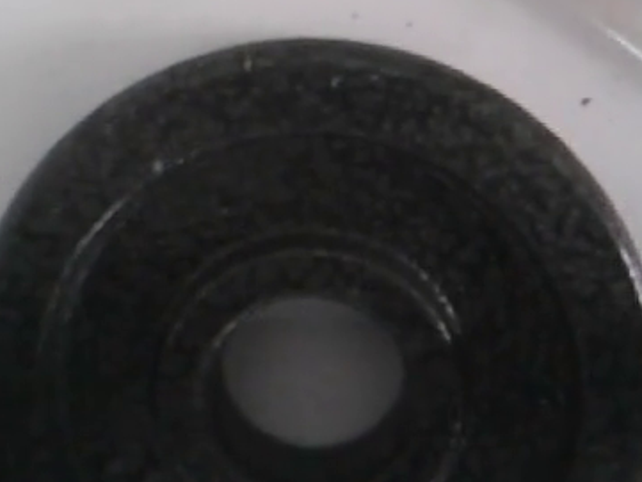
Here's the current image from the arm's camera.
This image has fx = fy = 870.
**Question:** How far from the camera would you say the plate at column 527, row 290 is? Round it.
**Answer:** About 12 centimeters from the camera.

**Question:** Estimate the camera's range to the point at column 25, row 404. Round it.
**Answer:** Somewhere near 12 centimeters.

**Question:** Camera-to-point at column 146, row 292 range? Round it.
**Answer:** The depth is 12 centimeters.

**Question:** How far back from the lens is the point at column 75, row 289? Round it.
**Answer:** Its depth is about 12 centimeters.

